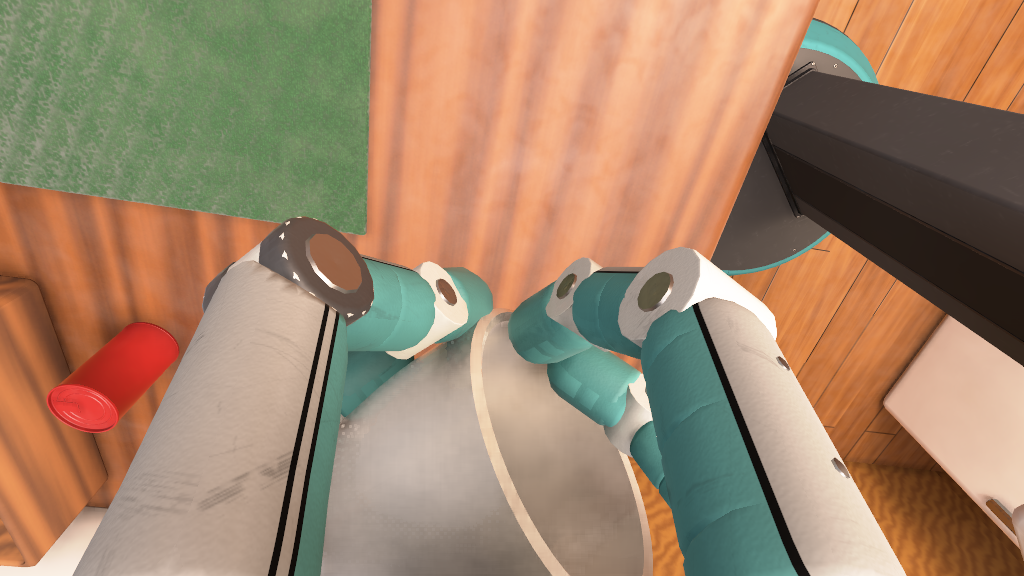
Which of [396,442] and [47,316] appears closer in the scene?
[396,442]

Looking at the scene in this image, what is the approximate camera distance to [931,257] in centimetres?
69.3

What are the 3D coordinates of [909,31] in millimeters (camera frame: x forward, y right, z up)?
(1174, 964, 622)

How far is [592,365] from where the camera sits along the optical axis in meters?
0.129

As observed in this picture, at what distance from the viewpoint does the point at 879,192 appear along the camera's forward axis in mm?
725

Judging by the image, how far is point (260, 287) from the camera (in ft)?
0.205

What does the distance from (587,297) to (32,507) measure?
849mm

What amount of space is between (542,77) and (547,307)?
0.417m

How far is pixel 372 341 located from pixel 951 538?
2.414 metres

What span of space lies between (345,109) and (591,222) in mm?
283

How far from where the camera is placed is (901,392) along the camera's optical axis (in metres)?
1.695

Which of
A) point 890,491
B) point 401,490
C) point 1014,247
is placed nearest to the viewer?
point 401,490

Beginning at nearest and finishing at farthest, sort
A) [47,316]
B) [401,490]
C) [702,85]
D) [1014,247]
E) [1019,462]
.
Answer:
[401,490]
[702,85]
[1014,247]
[47,316]
[1019,462]

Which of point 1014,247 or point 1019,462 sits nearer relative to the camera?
point 1014,247

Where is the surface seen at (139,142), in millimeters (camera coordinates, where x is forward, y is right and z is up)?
(488, -376, 147)

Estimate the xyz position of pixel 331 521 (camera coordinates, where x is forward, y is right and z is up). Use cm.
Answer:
(10.8, -4.0, -5.2)

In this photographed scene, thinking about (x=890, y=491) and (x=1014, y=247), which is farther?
(x=890, y=491)

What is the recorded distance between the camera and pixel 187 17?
434 millimetres

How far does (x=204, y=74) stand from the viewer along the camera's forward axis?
0.458 metres

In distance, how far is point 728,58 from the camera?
46.6 cm

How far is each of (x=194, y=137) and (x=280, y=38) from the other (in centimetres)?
13.9

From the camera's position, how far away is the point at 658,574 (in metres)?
1.402

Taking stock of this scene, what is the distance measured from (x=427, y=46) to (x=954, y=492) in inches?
99.98
